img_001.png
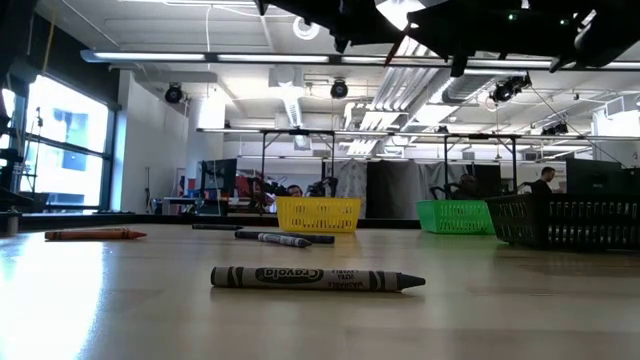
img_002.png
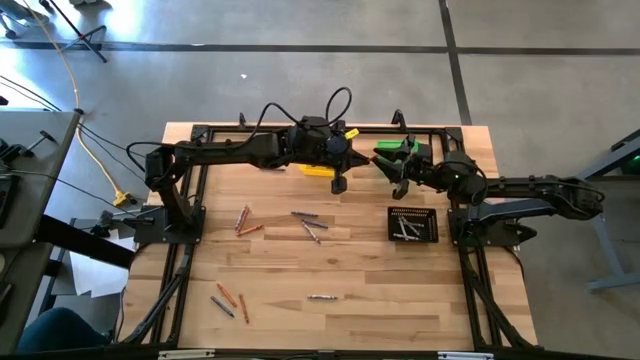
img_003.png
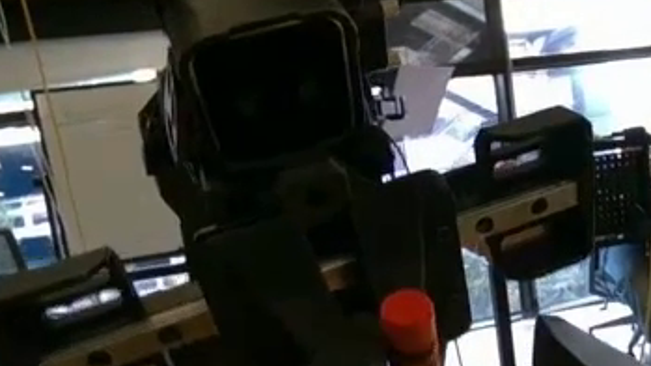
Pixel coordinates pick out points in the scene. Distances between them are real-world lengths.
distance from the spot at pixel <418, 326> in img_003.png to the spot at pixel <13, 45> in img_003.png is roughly 12.0 feet
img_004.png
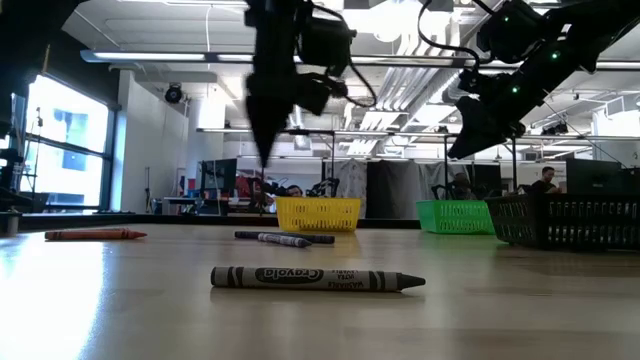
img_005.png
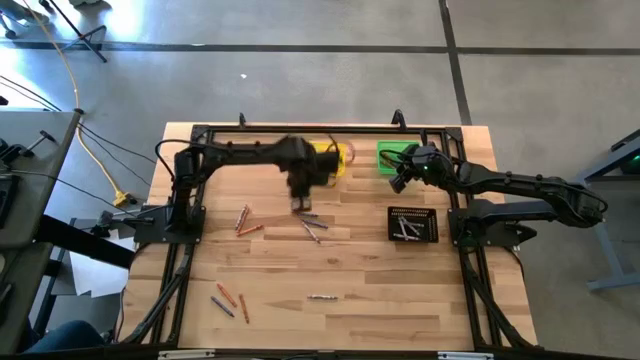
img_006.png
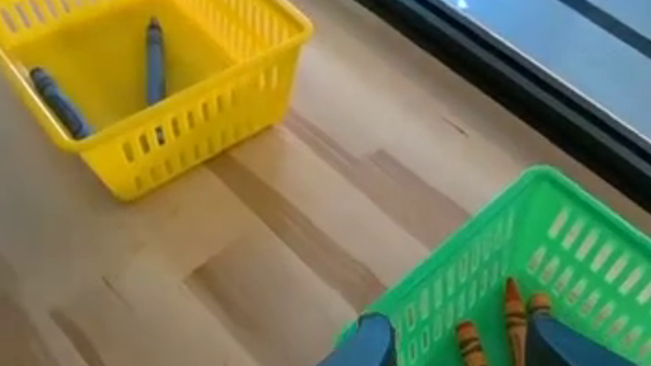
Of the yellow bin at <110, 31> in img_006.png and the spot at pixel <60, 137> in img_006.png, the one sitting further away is the yellow bin at <110, 31> in img_006.png.
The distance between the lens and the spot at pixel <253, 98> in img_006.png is 0.9 feet.
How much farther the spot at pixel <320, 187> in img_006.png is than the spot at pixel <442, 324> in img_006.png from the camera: 0.2 feet.
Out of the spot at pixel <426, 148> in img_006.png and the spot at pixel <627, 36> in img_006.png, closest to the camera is the spot at pixel <426, 148> in img_006.png.
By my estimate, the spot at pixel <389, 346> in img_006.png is 0.3 feet from the camera.
